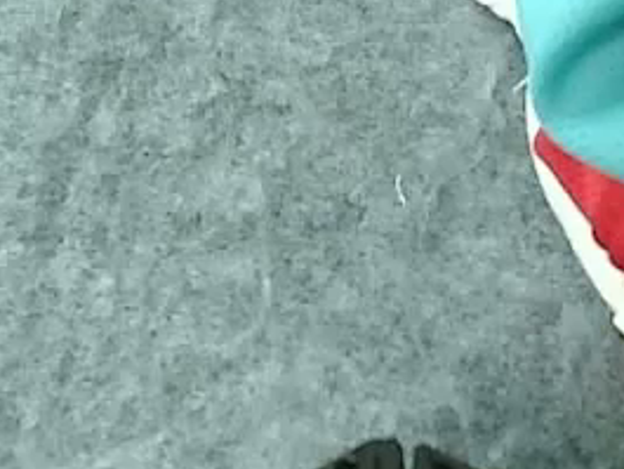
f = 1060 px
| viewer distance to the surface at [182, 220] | 0.17 m. |
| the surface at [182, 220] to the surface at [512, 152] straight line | 0.05 m. |
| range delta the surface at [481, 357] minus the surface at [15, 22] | -0.03 m. |
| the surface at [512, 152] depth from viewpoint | 0.17 m. |
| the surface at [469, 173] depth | 0.17 m. |
